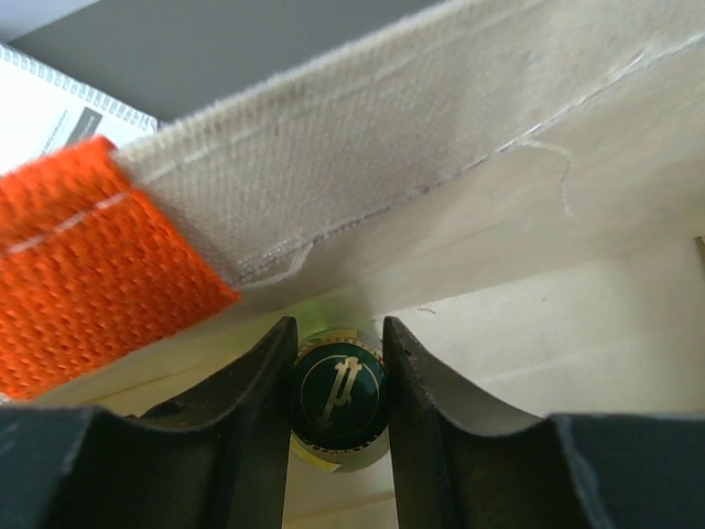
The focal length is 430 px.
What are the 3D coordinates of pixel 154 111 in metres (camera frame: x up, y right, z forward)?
(0.125, -0.159, 0.344)

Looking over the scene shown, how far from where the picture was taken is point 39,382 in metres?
0.060

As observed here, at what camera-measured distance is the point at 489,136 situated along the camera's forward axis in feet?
0.220

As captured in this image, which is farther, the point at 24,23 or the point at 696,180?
the point at 24,23

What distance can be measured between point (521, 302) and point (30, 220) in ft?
0.892

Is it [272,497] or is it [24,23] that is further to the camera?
[24,23]

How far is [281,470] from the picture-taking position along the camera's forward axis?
0.109 metres

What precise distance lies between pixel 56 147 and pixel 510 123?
1.258 ft

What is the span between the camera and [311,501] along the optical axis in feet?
0.889

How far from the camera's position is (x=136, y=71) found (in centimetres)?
35.4

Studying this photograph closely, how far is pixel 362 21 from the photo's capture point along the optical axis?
0.332 meters

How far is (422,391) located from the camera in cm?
8.5

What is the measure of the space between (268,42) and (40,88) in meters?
0.187

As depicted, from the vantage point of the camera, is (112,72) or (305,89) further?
(112,72)

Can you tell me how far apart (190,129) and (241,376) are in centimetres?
6.2

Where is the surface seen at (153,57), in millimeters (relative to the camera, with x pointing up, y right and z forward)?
(174, -164, 353)

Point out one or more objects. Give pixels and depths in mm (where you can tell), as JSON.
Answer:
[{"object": "green-capped bottle", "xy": [337, 398], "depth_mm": 118}, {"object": "canvas bag", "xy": [440, 208]}]

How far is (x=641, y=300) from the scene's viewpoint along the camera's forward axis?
0.263m
